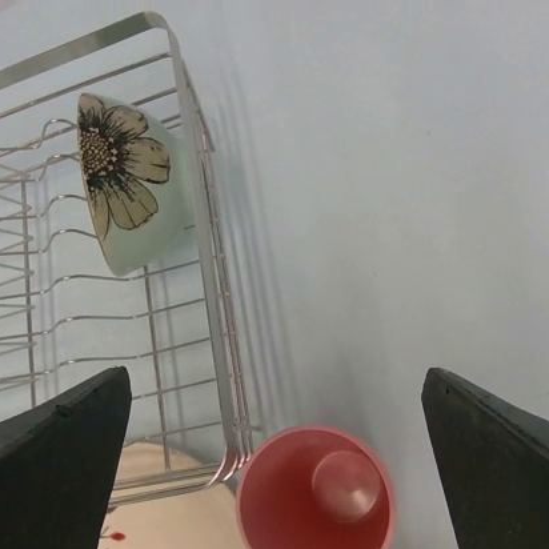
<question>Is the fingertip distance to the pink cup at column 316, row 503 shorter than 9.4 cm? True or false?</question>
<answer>false</answer>
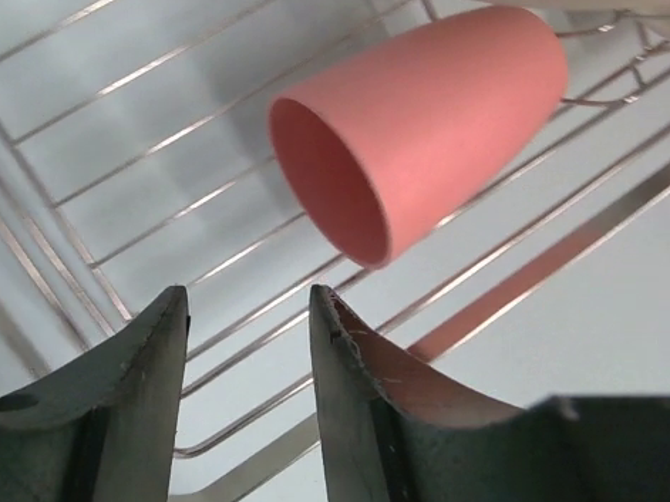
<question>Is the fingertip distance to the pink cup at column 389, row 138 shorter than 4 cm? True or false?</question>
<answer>false</answer>
